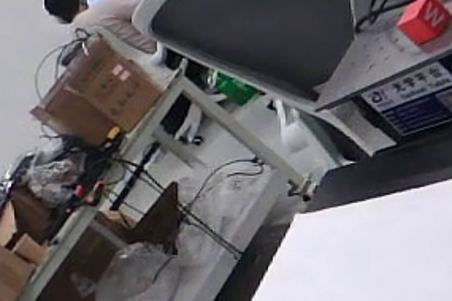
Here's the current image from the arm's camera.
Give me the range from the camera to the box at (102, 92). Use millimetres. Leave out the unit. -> 2130
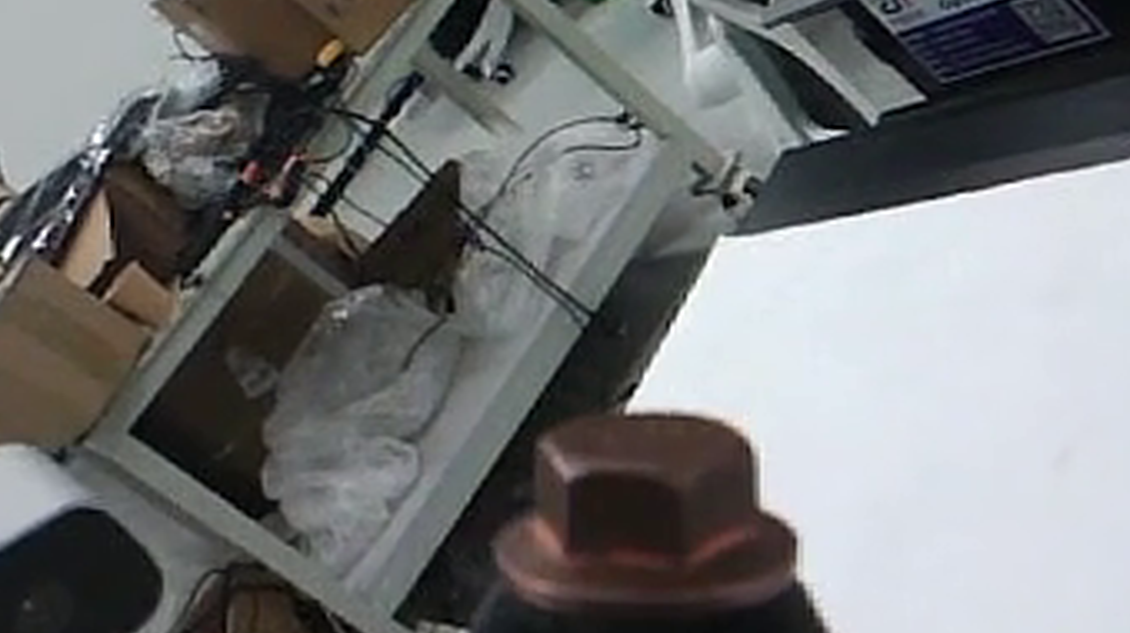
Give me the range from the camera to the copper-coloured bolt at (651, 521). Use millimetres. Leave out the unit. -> 100
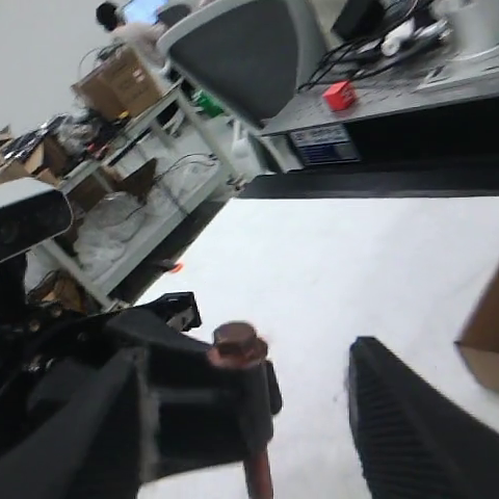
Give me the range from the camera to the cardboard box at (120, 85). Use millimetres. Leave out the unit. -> 2080
